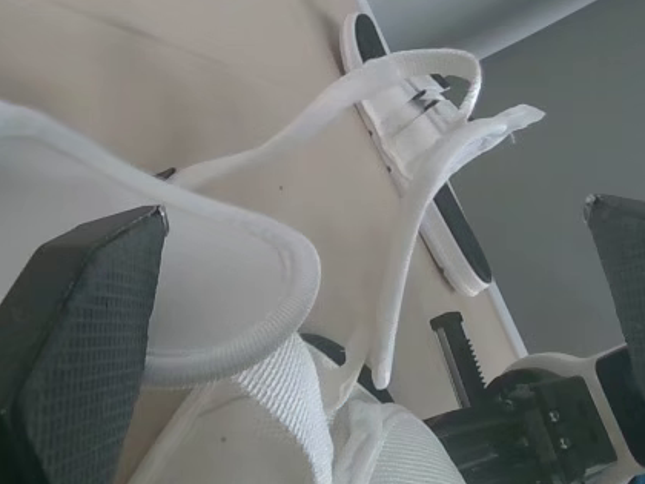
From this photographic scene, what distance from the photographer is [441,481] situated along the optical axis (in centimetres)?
17.2

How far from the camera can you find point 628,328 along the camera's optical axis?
0.088 meters

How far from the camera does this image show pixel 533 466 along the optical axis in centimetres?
23.5

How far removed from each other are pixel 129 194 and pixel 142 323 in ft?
0.166

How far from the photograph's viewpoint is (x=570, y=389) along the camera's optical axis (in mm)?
251

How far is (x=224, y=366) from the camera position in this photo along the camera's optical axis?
3.92 inches

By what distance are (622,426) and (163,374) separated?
211 mm

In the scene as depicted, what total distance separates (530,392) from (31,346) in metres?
0.228

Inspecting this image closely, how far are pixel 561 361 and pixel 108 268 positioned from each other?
243mm

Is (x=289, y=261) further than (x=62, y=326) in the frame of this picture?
Yes

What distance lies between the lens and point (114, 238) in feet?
0.255

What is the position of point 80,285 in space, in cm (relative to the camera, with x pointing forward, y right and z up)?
(6.7, -2.7, -0.5)

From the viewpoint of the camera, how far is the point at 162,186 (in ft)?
0.464

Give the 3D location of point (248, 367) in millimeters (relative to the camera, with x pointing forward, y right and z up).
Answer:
(105, -13, -21)

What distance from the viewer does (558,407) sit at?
24.3 centimetres

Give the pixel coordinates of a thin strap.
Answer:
(412, 214)

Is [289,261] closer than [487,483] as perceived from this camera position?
Yes

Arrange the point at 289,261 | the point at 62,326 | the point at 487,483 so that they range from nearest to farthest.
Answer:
1. the point at 62,326
2. the point at 289,261
3. the point at 487,483
